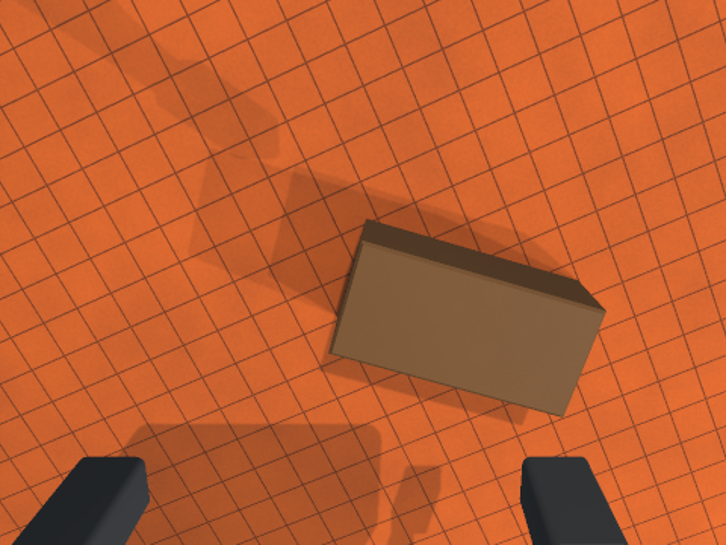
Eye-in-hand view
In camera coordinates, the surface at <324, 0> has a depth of 6.7 in.
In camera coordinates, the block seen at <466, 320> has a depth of 6.4 in.
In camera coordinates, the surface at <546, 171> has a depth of 7.0 in.
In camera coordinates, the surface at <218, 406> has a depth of 8.0 in.
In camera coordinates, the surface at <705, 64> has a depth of 6.6 in.
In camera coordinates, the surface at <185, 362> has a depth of 7.9 in.
